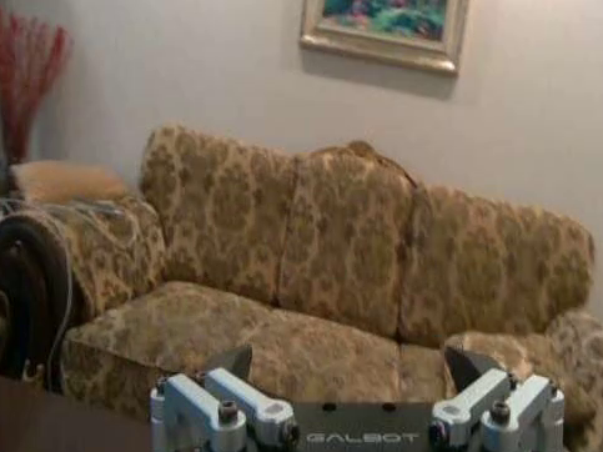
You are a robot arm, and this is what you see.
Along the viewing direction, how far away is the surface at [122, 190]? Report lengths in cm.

It's about 203.1 centimeters away.

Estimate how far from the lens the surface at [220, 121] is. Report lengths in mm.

The surface at [220, 121] sits about 2209 millimeters away.

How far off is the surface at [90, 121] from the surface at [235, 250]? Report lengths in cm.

I get 114.9 centimeters.

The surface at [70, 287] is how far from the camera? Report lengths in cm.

139.8 centimeters from the camera.

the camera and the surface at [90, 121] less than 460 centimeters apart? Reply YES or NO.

YES

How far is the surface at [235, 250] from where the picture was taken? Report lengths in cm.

I'd say 186.2 centimeters.

